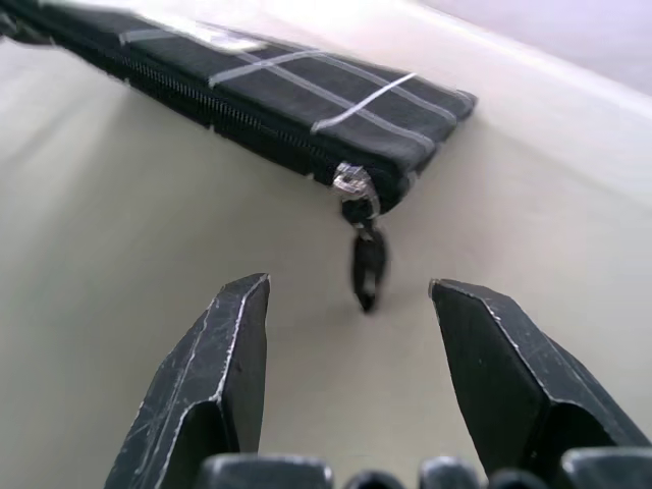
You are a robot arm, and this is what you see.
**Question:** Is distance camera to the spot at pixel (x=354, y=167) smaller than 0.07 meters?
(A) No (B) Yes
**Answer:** A

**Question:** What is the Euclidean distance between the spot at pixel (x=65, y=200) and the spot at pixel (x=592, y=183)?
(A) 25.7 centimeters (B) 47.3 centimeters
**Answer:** A

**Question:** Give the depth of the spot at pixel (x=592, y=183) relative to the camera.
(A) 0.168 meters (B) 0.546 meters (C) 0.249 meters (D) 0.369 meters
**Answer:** A

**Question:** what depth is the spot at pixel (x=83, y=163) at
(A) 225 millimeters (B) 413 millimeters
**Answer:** A

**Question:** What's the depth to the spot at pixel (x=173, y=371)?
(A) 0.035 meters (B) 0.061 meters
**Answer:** B

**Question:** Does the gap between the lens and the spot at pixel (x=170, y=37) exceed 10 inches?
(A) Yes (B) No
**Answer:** B

